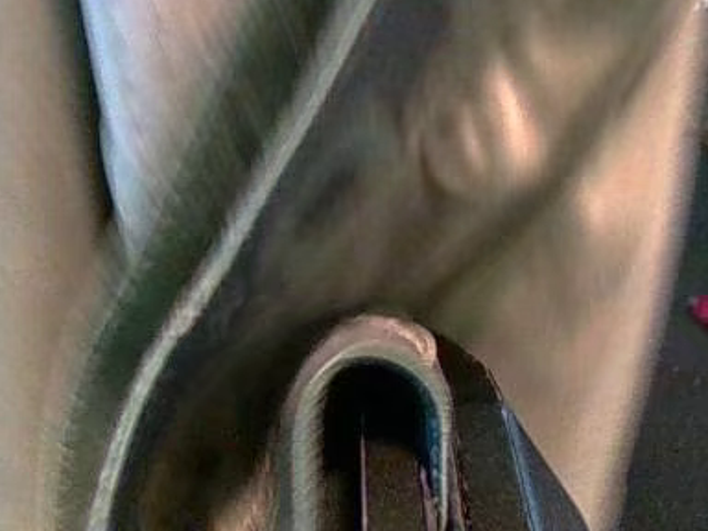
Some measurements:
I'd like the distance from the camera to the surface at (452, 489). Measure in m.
~0.071 m
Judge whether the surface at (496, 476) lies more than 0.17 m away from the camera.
no
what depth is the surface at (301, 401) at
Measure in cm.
~7.8 cm
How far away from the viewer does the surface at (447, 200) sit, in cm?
~9.4 cm
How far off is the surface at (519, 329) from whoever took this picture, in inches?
~4.2 in
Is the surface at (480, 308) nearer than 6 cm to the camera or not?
no
